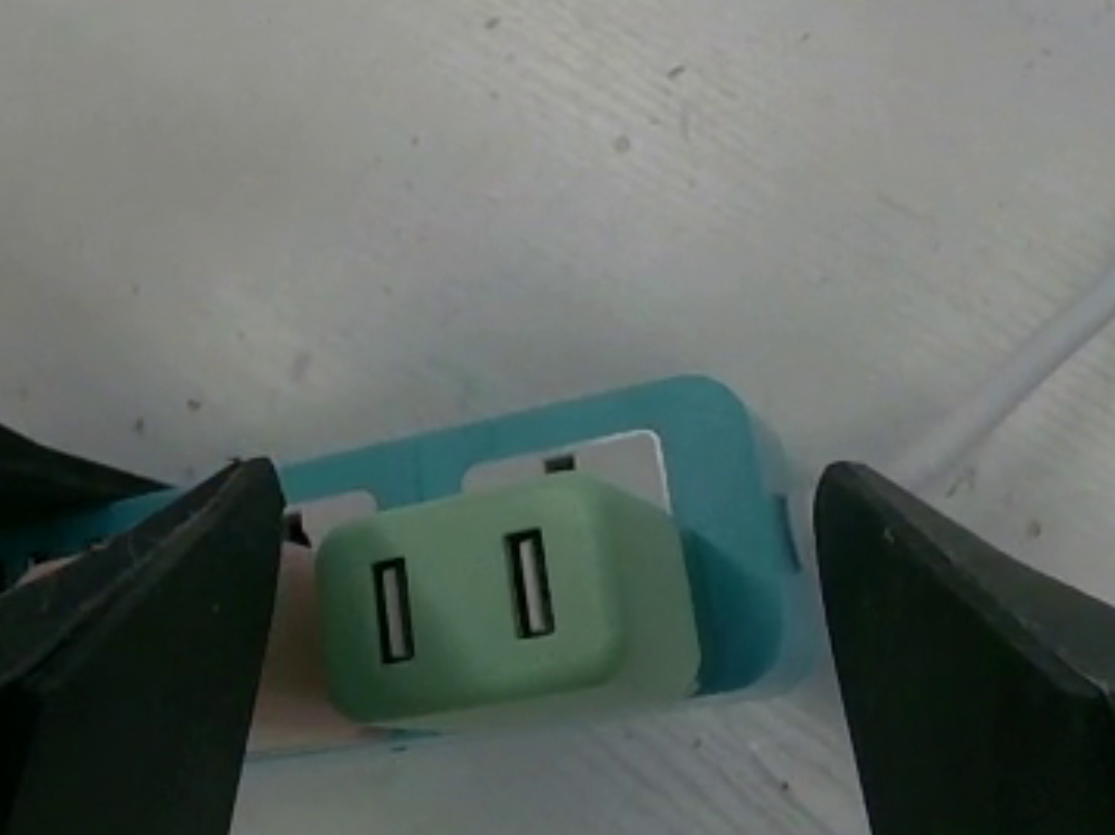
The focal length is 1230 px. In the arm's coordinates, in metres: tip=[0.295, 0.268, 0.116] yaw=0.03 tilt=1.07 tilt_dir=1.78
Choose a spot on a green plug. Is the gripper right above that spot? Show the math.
Green plug: pixel (527, 599)
Where the gripper would land: (562, 495)
Offset right in the picture: about -0.005 m
Offset up in the picture: about -0.013 m
Picture right, in the arm's axes = (cos(yaw), sin(yaw)) = (cos(0.03), sin(0.03)) = (1.000, 0.030)
Picture up, in the arm's axes = (-sin(yaw), cos(yaw)) = (-0.030, 1.000)
Move = offset right * picture right + offset up * picture up = -0.005 * (1.000, 0.030) + (-0.013) * (-0.030, 1.000) = (-0.005, -0.013) m
Target = tip + move = (0.295, 0.268) + (-0.005, -0.013) = (0.290, 0.255) m
Length of the move = sqrt((-0.005)^2 + (-0.013)^2) = 0.014 m
Lined up (within 0.02 m)? 0.014 < 0.02, so yes
